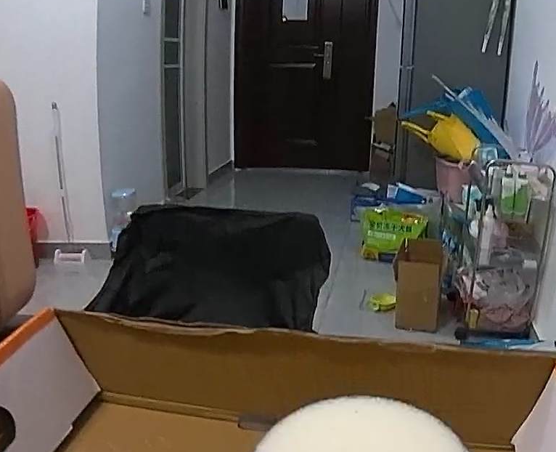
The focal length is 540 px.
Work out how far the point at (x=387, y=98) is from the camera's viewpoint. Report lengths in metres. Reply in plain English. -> It's about 4.35 m away.
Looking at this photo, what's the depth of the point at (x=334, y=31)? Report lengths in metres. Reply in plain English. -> About 4.29 m from the camera.
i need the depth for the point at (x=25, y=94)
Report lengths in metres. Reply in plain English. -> I'd estimate 2.56 m.
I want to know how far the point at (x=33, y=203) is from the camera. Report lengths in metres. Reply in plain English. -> The point at (x=33, y=203) sits about 2.74 m away.
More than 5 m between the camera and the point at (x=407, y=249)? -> Nope.
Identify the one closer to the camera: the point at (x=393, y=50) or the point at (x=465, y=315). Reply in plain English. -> The point at (x=465, y=315) sits closer.
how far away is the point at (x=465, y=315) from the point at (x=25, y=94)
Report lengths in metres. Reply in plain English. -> Roughly 2.36 m.
